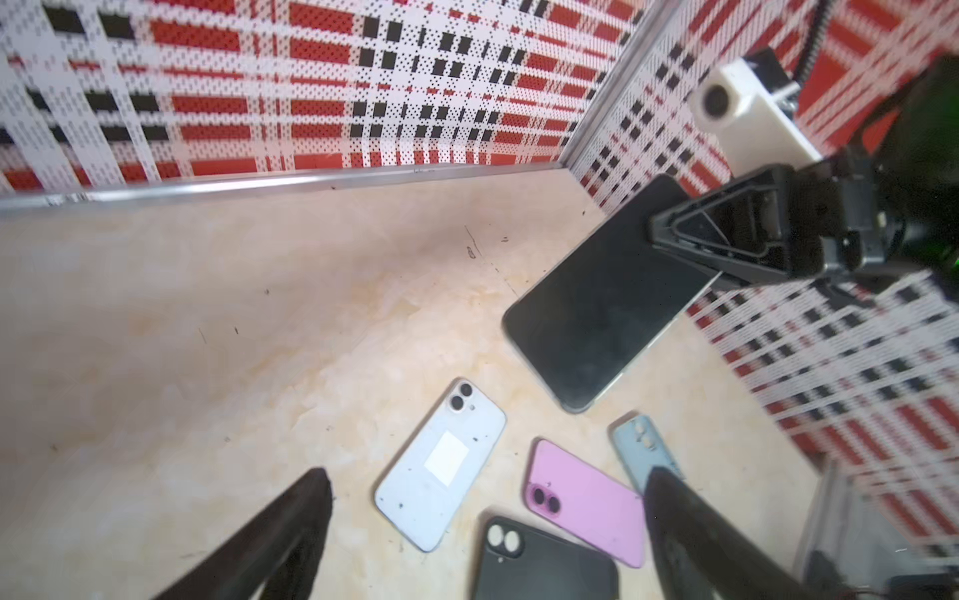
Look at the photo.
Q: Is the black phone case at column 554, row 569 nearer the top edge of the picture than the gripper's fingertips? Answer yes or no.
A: no
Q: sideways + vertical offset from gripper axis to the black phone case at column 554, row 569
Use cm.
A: 6.7 cm right / 27.5 cm down
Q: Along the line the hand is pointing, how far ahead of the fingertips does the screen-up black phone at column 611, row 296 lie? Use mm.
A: 117 mm
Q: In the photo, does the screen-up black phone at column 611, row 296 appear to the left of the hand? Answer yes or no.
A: no
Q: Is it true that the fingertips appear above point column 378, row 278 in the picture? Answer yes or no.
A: no
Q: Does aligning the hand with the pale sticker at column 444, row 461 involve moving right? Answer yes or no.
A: no
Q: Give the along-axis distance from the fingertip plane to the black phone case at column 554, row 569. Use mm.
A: 117 mm
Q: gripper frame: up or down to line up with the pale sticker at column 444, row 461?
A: down
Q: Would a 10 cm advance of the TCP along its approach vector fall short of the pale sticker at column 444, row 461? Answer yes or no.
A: yes
